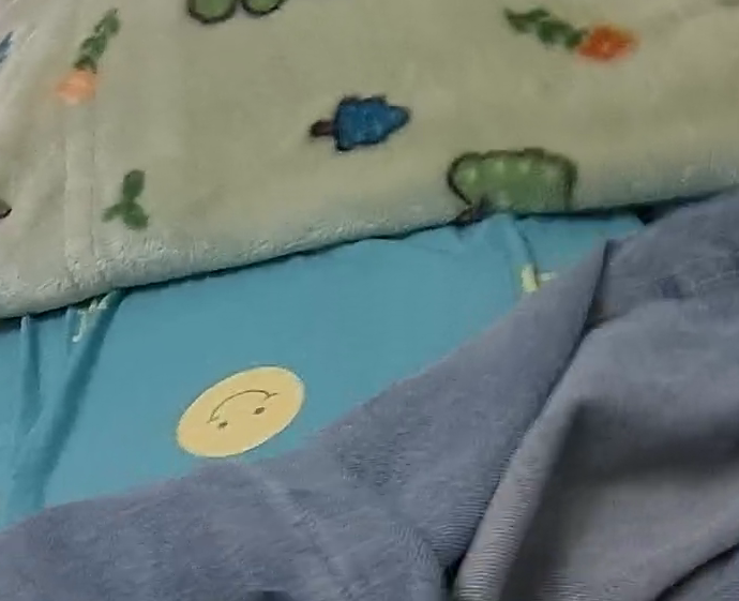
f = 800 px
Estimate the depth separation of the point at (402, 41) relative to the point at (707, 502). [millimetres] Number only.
325
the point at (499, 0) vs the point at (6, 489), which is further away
point at (499, 0)
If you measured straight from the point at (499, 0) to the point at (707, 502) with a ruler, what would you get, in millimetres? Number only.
426
